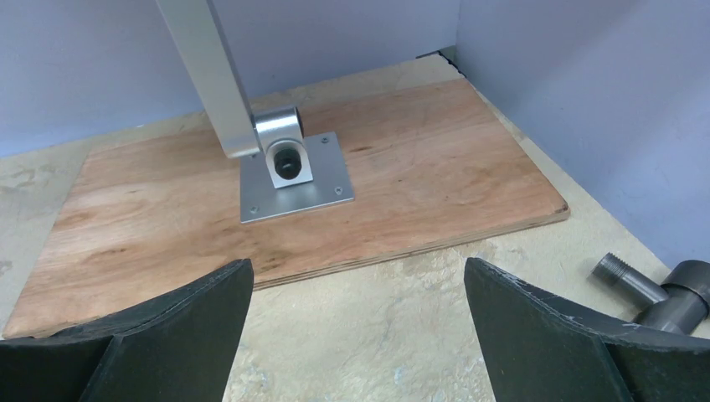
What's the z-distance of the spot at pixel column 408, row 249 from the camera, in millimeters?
Approx. 285 mm
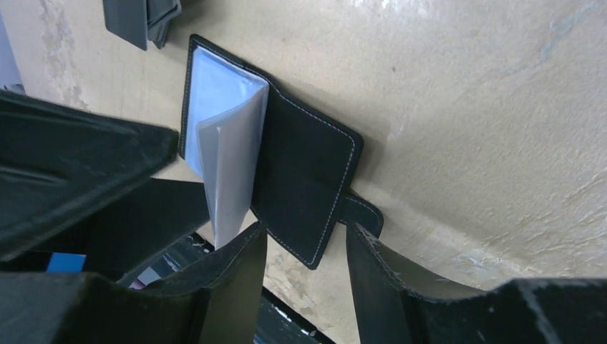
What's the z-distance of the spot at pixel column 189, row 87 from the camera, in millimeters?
Approx. 232 mm
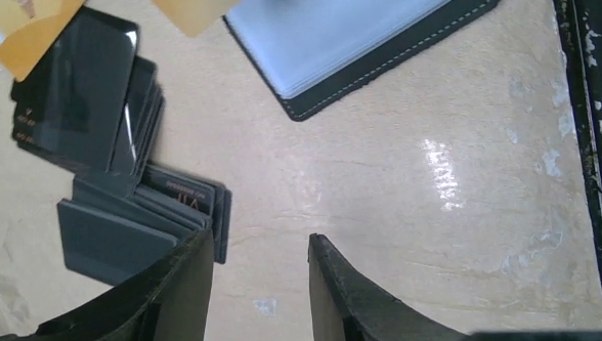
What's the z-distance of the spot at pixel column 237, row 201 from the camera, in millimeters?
Approx. 253 mm
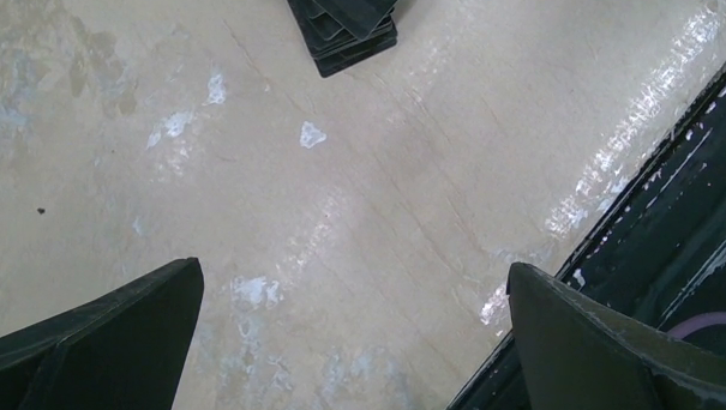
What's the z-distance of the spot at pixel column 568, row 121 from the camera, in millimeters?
Approx. 317 mm
